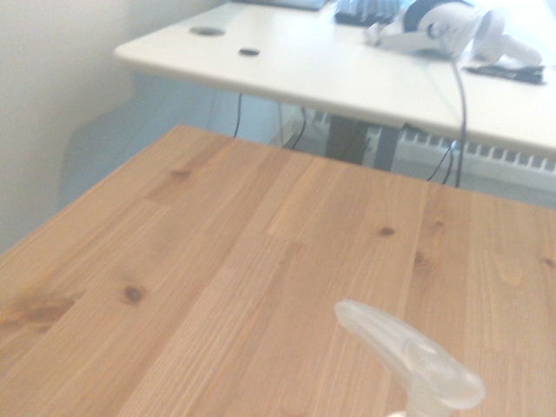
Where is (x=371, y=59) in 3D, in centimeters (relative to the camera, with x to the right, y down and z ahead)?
(17.6, -28.6, 96.9)

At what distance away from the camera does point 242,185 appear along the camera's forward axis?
56.4 cm

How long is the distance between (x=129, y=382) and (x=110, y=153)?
801 mm

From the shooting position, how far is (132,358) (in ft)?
1.176

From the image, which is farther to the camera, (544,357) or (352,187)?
(352,187)

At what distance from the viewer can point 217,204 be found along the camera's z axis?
52.8cm

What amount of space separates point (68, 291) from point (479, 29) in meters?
0.932

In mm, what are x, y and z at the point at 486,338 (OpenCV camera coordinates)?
(161, 95, 406)

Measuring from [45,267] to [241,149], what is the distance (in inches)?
11.10

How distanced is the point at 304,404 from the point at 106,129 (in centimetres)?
83.3

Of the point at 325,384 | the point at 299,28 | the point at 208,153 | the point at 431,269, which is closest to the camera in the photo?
the point at 325,384

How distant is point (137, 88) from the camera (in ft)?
3.646

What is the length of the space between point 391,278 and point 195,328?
175 mm

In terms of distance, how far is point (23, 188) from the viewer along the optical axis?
86.6 cm

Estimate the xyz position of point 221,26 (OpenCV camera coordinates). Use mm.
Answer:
(-109, -385, 1077)

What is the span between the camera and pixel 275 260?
18.16 inches

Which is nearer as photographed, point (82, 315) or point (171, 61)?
point (82, 315)

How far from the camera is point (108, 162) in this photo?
3.513 ft

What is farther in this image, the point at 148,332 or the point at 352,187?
the point at 352,187

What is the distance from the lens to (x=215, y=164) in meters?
0.598

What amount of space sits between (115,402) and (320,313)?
16.2 cm

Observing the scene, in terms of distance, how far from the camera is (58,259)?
43.7 cm

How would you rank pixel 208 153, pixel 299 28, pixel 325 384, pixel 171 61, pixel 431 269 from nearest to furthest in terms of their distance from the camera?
pixel 325 384, pixel 431 269, pixel 208 153, pixel 171 61, pixel 299 28
